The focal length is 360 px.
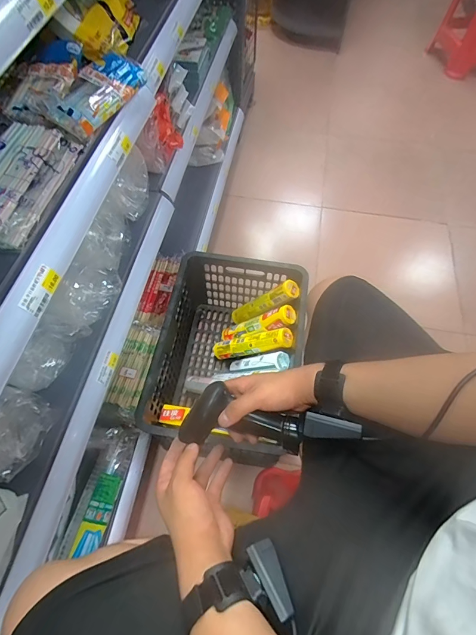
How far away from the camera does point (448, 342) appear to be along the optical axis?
1148 millimetres

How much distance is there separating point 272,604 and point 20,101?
2.160 ft

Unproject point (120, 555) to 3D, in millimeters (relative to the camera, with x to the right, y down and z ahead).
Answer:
(-133, 271, 407)

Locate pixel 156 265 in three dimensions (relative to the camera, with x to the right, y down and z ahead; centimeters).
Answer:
(-23.6, -15.2, 103.8)

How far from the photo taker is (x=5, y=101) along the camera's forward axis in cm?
47.8

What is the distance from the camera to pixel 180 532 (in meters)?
0.365

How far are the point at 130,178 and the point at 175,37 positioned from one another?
287 mm

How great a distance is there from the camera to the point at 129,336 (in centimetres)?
91.0

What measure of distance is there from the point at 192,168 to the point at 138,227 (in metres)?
0.567

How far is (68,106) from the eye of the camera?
472mm

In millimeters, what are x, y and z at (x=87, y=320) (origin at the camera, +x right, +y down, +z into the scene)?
(-262, 6, 622)

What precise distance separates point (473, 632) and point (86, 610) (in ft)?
1.128

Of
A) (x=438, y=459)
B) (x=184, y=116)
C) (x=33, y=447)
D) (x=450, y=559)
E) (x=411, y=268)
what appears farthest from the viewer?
(x=411, y=268)

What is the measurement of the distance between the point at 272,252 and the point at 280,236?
0.078m

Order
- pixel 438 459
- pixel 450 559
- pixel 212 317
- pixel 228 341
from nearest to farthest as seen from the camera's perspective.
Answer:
pixel 450 559, pixel 438 459, pixel 228 341, pixel 212 317

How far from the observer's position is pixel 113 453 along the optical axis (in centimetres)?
78.8

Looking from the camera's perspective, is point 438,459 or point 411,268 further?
point 411,268

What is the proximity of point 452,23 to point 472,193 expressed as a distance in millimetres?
1169

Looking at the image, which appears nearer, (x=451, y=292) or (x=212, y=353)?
(x=212, y=353)

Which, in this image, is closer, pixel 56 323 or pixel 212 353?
pixel 56 323

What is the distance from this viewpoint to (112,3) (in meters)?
0.623

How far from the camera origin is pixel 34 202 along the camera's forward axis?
0.426 m

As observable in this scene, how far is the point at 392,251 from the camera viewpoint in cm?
132.9
